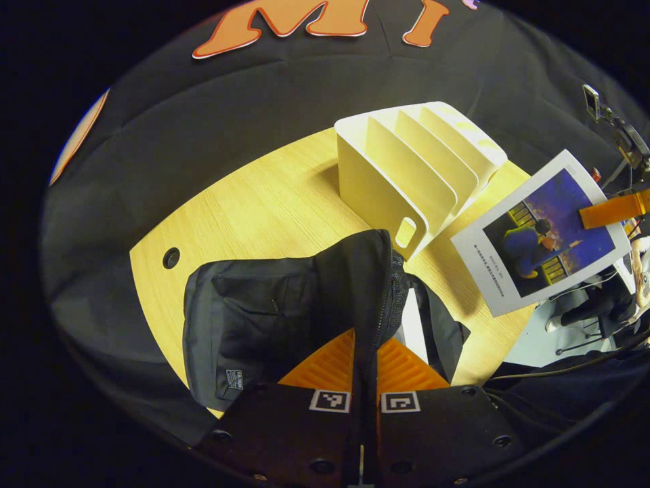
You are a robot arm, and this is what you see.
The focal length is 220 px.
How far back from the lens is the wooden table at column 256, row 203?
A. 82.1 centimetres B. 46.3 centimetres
B
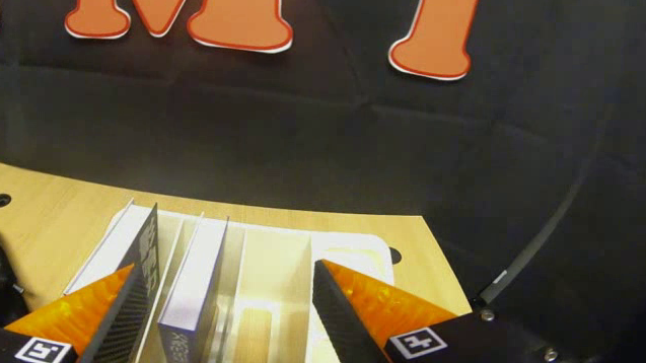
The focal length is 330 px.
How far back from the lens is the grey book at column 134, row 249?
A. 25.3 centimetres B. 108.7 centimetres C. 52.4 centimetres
A
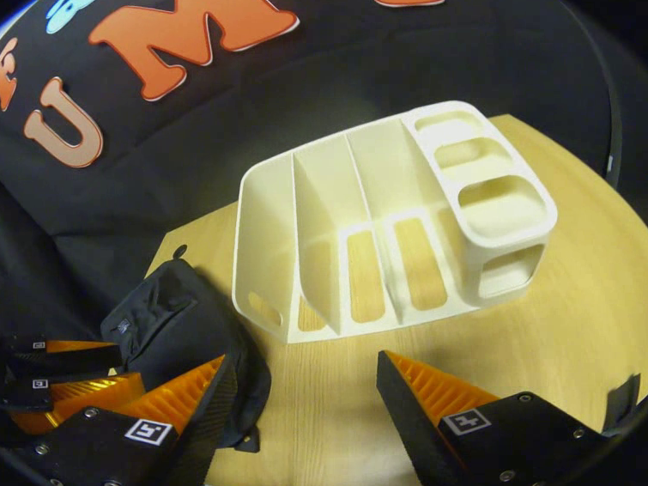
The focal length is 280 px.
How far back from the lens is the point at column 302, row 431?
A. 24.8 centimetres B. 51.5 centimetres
A
